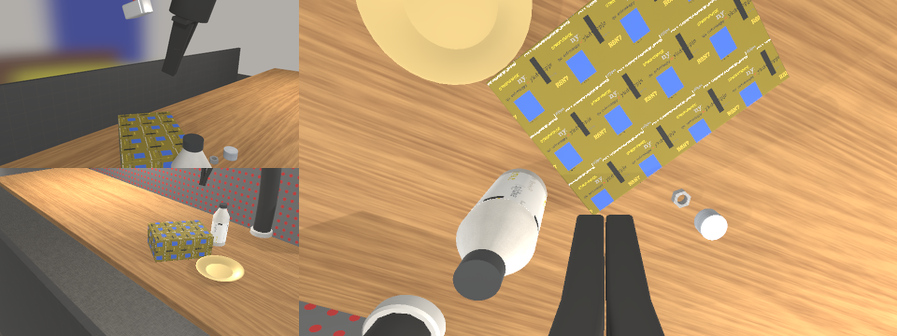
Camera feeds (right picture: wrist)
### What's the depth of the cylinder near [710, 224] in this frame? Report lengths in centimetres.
About 35.4 cm

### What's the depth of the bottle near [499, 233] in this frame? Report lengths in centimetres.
About 21.2 cm

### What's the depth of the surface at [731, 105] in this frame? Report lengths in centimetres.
About 25.3 cm

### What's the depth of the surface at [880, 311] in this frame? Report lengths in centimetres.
About 44.0 cm

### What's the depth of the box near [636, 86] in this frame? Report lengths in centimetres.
About 24.2 cm

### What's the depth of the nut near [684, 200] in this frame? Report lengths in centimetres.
About 36.0 cm

